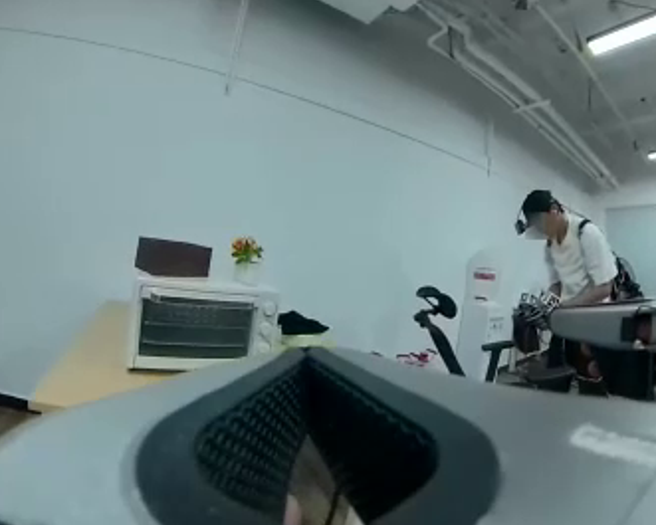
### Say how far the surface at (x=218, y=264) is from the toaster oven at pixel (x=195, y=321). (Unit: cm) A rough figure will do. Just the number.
85

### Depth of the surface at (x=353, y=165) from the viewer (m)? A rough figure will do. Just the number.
2.00

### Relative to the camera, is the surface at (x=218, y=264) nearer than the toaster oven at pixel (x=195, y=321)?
no

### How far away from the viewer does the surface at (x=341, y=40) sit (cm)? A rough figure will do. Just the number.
188

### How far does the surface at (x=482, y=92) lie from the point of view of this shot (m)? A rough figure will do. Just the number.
2.74

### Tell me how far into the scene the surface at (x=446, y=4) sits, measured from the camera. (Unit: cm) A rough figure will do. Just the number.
163

